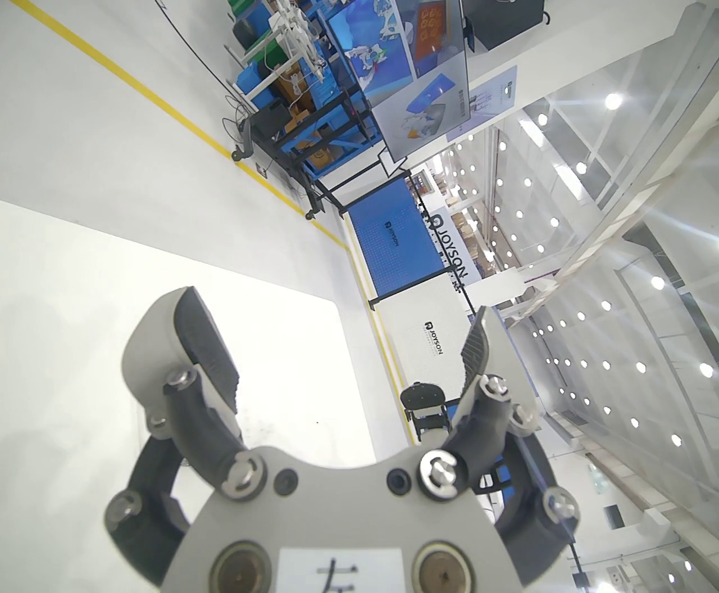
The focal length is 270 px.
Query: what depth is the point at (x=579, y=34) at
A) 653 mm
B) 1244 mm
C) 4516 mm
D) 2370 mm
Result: D
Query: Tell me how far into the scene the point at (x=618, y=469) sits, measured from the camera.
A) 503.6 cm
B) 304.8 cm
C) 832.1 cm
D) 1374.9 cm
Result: A
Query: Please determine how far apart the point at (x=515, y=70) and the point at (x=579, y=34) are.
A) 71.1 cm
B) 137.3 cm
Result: A
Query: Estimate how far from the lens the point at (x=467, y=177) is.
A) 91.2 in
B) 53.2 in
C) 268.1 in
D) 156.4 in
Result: C
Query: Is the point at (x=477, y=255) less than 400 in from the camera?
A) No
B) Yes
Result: B
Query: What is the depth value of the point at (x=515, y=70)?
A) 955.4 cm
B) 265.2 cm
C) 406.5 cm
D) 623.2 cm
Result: B
